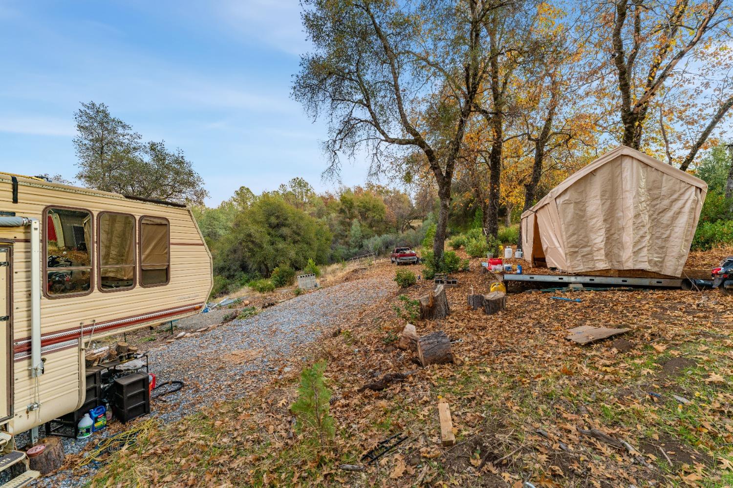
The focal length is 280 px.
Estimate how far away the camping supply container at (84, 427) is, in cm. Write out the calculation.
Opposite edges: (86, 413), (84, 439)
True size ≈ 33.3 cm
Apparent size = √((86 − 84)² + (439 − 413)²) = 26 px
Distance from the camera = focal length × true size / apparent size = 280 × 33.3 / 26 = 358.6 cm
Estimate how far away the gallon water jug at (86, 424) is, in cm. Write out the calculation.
Opposite edges: (86, 413), (84, 439)
True size ≈ 33.3 cm
Apparent size = √((86 − 84)² + (439 − 413)²) = 26 px
Distance from the camera = focal length × true size / apparent size = 280 × 33.3 / 26 = 358.6 cm
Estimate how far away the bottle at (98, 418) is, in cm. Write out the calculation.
Opposite edges: (98, 405), (98, 430)
True size ≈ 34.6 cm
Apparent size = 430 − 405 = 25 px
Distance from the camera = focal length × true size / apparent size = 280 × 34.6 / 25 = 387.5 cm
